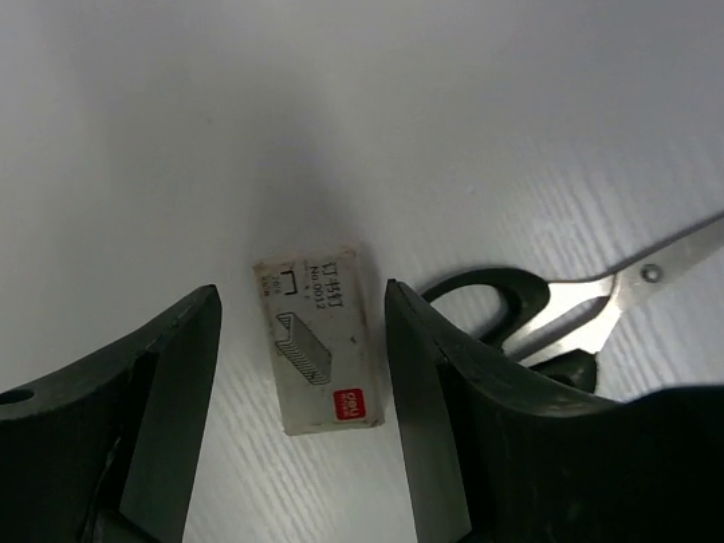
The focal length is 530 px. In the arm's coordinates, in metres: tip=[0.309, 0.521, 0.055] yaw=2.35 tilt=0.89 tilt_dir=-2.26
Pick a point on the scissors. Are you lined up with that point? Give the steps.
Scissors: pixel (536, 302)
Where the gripper would land if it went straight down: (305, 290)
Error right in the picture ~ 0.069 m
Error up in the picture ~ -0.005 m
Picture right, in the arm's axes = (cos(yaw), sin(yaw)) = (cos(2.35), sin(2.35)) = (-0.703, 0.711)
Picture up, in the arm's axes = (-sin(yaw), cos(yaw)) = (-0.711, -0.703)
Move = error right * picture right + error up * picture up = 0.069 * (-0.703, 0.711) + (-0.005) * (-0.711, -0.703) = (-0.045, 0.053) m
Goal = tip + move = (0.309, 0.521) + (-0.045, 0.053) = (0.264, 0.574) m
Length of the move = sqrt((-0.045)**2 + 0.053**2) = 0.070 m
Lined up (within 0.02 m)? 0.070 >= 0.02, so no
